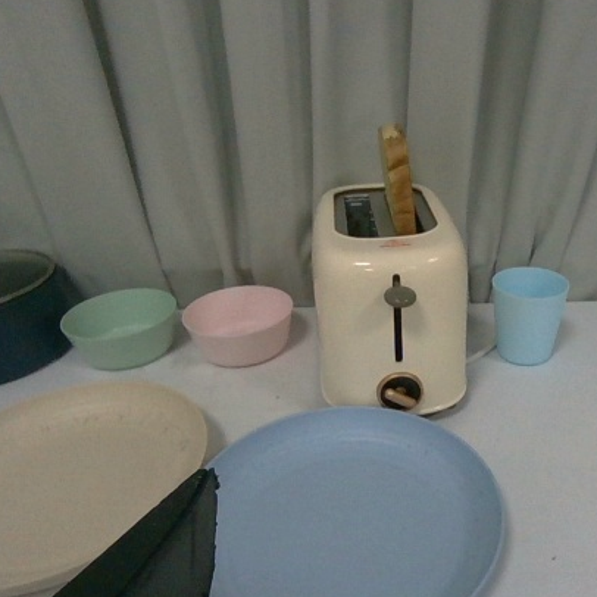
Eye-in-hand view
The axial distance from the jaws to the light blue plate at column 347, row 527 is 22.0 cm.
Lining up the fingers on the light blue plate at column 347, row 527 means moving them 3.5 cm to the left and 25.6 cm down.
